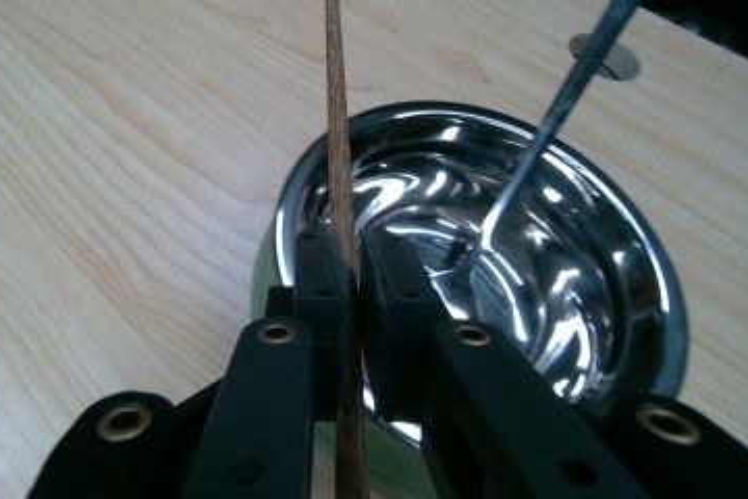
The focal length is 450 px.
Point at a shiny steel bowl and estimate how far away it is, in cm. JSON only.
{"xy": [572, 285], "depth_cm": 17.3}
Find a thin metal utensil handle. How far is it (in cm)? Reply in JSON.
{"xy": [557, 113], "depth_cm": 17.5}
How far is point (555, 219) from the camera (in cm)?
18.0
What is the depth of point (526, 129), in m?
0.181
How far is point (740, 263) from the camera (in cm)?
22.7
